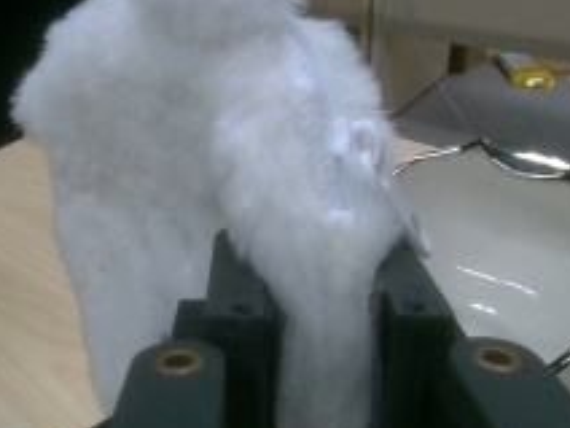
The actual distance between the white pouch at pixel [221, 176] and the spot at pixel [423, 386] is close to 4 centimetres.
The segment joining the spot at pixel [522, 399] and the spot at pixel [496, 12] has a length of 163 centimetres.
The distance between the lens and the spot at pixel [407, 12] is 165 centimetres.
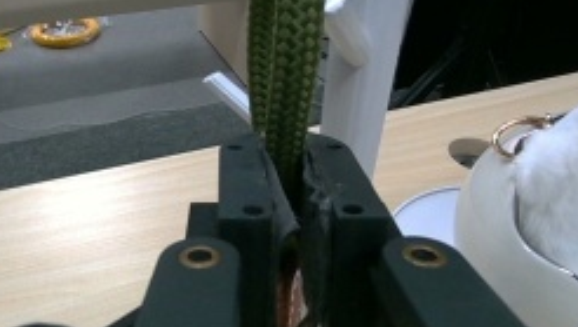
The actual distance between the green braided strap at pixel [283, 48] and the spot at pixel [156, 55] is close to 196 centimetres.
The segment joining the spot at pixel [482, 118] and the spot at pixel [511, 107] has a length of 5 centimetres.
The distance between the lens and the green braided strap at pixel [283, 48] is 9 centimetres.
